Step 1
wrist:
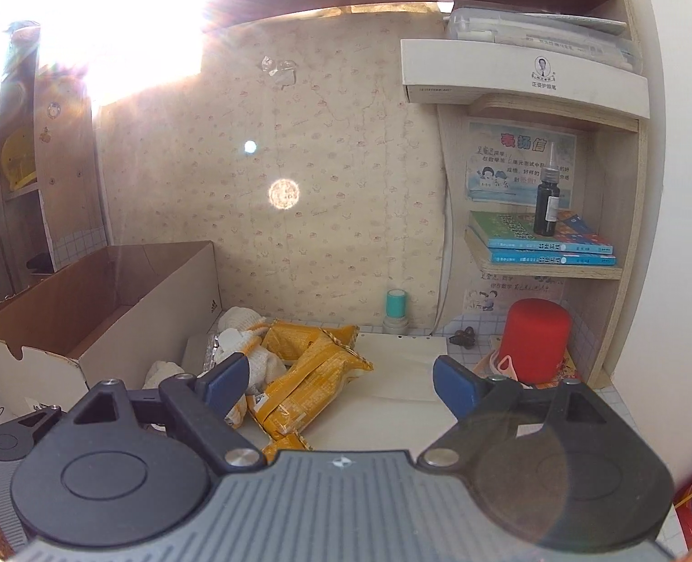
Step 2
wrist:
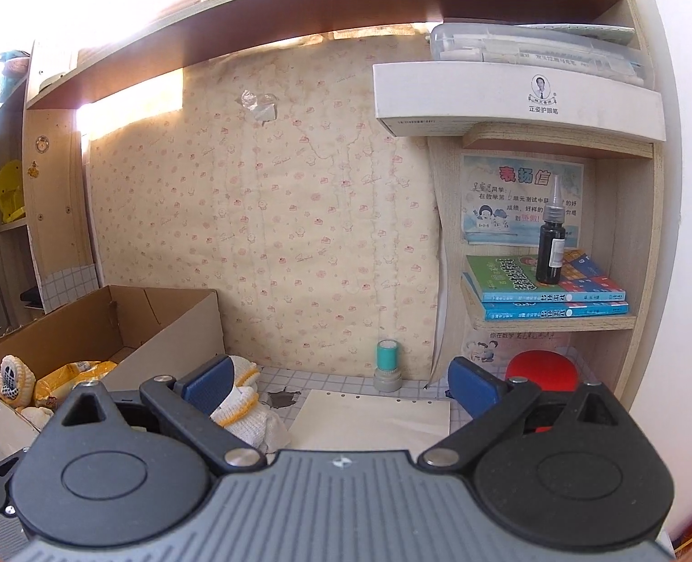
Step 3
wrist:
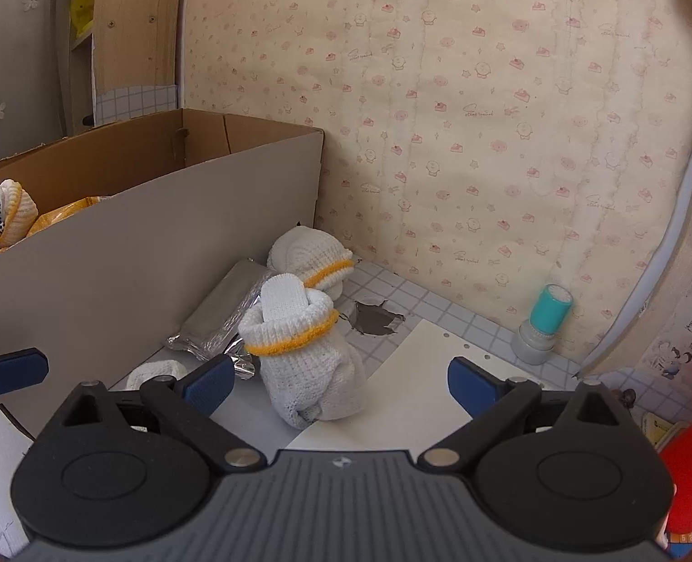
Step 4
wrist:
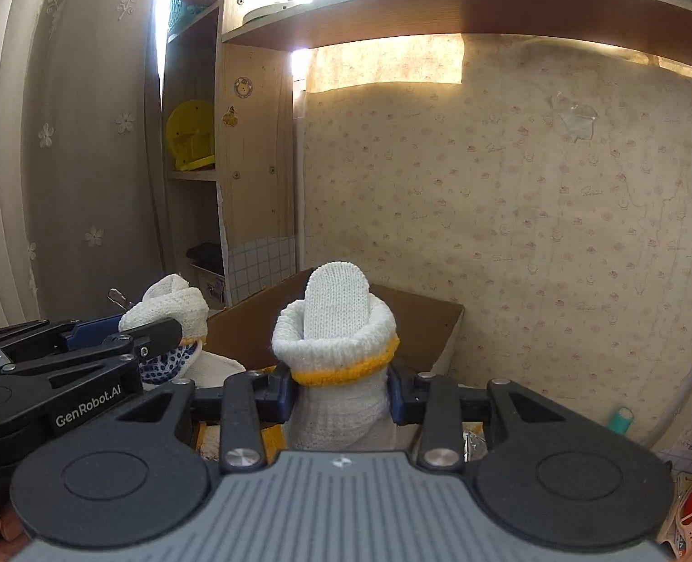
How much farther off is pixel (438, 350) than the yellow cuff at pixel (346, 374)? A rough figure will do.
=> by 325 millimeters
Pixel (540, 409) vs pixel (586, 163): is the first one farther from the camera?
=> nope
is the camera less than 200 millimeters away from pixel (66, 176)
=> nope
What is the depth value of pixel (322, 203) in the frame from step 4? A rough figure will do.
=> Roughly 484 millimeters.
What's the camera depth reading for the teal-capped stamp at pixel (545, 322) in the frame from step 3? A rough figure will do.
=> I'd estimate 226 millimeters.
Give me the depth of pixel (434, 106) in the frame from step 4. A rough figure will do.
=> I'd say 338 millimeters.
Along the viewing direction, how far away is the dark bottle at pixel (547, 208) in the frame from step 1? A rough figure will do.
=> 281 millimeters.
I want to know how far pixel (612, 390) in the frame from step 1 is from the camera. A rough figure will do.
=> I'd say 301 millimeters.
